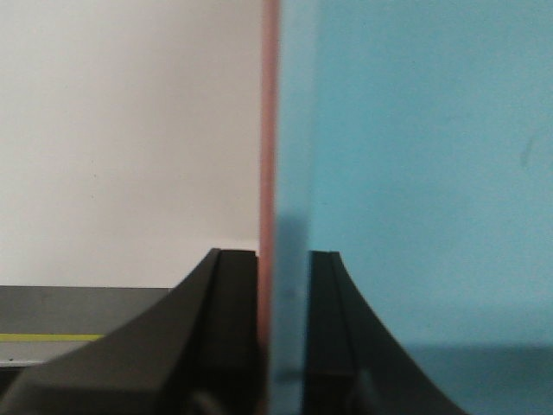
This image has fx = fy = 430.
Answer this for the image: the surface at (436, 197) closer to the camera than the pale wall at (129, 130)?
yes
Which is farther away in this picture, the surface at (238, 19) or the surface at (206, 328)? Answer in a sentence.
In this photo, of the surface at (238, 19) and the surface at (206, 328), the more distant one is the surface at (238, 19).
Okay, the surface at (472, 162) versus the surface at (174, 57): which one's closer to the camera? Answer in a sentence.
In the comparison between the surface at (472, 162) and the surface at (174, 57), the closer to the camera is the surface at (472, 162).
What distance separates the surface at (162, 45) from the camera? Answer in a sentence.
Looking through the camera, the surface at (162, 45) is about 23 cm away.
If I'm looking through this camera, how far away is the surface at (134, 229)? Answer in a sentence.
The estimated depth of the surface at (134, 229) from the camera is 26 cm.
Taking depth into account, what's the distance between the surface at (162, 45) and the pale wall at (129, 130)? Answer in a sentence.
The straight-line distance between the surface at (162, 45) and the pale wall at (129, 130) is 5 cm.
